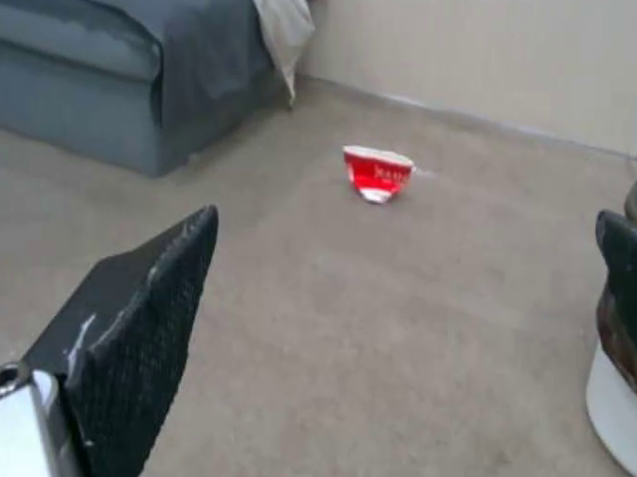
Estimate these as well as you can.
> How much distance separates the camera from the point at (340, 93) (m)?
1.480
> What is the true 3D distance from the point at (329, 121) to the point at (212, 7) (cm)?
43.1
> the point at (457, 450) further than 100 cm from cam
no
